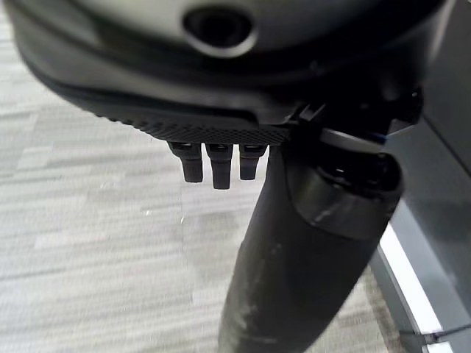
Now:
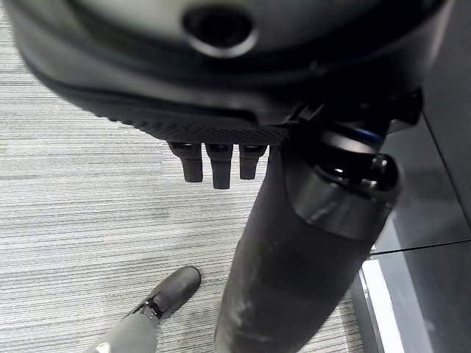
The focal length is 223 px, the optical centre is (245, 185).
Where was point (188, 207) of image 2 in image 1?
[214, 287]
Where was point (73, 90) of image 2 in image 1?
on the gripper
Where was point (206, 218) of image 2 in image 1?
hidden
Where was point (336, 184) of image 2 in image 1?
on the gripper
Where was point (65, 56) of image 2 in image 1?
on the gripper
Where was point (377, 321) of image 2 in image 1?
out of view
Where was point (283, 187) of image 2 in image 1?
on the gripper
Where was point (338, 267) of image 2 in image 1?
on the gripper
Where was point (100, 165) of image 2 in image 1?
[123, 248]
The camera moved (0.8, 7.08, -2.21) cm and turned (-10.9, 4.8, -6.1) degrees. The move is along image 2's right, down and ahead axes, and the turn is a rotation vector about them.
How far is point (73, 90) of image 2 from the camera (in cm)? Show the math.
In image 1: it moves with the camera, so can't triangulate
Depth by eye ≈ 6.0 cm
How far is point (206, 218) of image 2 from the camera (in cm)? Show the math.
In image 1: hidden, so can't triangulate
Depth by eye ≈ 60.1 cm
